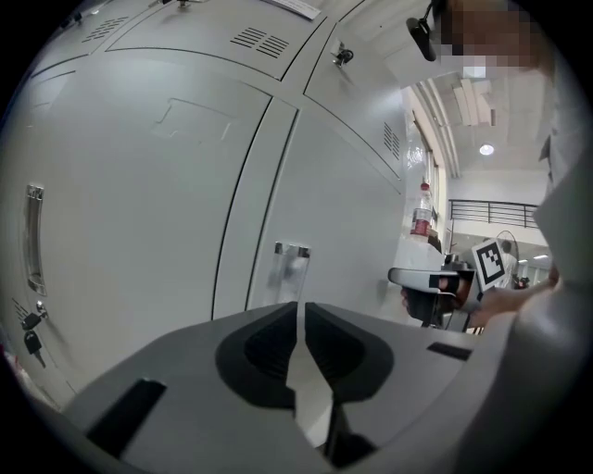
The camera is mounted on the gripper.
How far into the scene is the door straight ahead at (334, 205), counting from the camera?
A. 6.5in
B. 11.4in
A
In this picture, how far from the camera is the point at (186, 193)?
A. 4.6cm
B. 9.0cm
B
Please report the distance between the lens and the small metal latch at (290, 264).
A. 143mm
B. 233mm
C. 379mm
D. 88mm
A
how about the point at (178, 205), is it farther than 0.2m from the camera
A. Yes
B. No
B
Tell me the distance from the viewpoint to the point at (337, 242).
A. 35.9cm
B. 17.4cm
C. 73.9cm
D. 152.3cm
B
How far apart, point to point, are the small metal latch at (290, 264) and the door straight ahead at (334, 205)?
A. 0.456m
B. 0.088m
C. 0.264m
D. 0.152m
B
